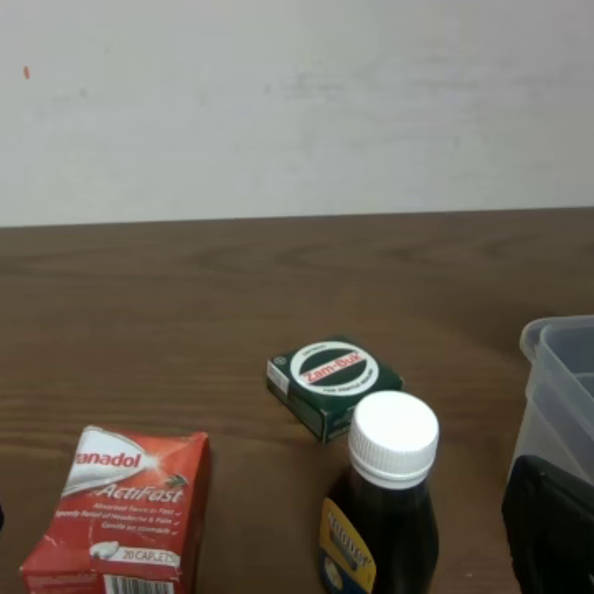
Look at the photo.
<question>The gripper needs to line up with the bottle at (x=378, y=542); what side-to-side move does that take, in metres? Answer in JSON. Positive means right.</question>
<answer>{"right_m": 0.053}</answer>
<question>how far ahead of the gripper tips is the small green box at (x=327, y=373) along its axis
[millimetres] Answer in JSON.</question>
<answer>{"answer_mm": 217}</answer>
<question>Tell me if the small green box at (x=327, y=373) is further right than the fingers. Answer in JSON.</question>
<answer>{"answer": true}</answer>
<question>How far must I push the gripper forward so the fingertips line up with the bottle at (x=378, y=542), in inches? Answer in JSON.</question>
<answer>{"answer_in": 2.7}</answer>
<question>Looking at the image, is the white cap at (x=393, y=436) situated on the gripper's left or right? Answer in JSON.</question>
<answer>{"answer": "right"}</answer>
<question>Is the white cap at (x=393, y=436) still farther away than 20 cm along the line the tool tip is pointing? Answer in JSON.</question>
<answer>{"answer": false}</answer>
